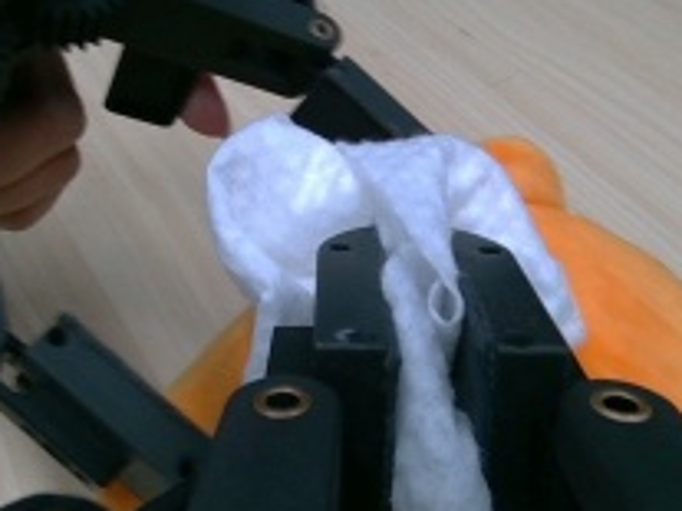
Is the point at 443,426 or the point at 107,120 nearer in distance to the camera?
the point at 443,426

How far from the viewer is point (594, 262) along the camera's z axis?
0.124 meters

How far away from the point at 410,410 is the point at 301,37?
9.5cm

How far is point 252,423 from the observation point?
6.7cm

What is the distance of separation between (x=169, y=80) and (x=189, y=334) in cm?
10.3

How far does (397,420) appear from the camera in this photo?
8.3 centimetres

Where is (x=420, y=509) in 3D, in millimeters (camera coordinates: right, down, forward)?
(9, 28, 80)

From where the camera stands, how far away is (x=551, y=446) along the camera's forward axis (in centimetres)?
7.1

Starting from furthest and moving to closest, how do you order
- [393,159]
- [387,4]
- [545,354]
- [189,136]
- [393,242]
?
[387,4] → [189,136] → [393,159] → [393,242] → [545,354]

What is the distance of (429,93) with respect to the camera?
0.348 m

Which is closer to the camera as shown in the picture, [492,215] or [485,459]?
[485,459]

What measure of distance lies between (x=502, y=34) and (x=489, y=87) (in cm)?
5.6

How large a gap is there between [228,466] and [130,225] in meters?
0.222

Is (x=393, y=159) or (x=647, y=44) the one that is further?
(x=647, y=44)

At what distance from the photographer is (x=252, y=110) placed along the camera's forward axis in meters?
0.325

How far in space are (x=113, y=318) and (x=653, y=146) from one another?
25.6 cm

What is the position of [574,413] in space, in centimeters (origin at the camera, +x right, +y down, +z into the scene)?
(2.2, 1.5, 6.7)

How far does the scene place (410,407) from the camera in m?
0.084

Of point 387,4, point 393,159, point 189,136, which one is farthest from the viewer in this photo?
point 387,4

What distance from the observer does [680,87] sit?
378mm

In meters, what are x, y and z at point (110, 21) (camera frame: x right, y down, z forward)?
(-0.047, -0.048, 0.144)

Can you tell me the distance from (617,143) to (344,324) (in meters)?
0.297

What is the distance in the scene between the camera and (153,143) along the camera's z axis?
0.303m
